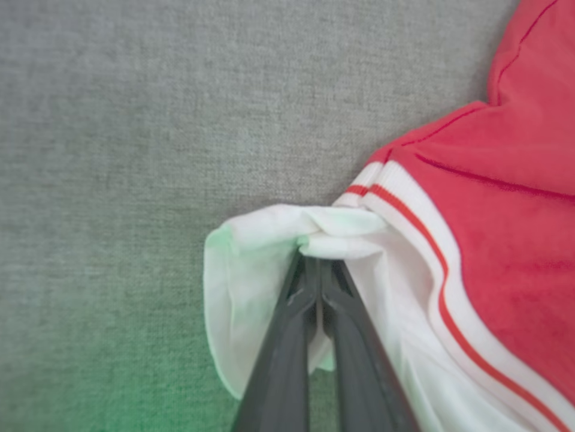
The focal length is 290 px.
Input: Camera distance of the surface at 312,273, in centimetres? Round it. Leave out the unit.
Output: 8
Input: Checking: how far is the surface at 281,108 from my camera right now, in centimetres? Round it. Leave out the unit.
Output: 10
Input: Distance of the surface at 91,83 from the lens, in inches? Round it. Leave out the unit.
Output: 4
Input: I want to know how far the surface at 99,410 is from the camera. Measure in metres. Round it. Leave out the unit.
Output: 0.08
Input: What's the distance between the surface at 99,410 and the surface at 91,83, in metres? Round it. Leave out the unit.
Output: 0.09
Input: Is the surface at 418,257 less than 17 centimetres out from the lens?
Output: yes
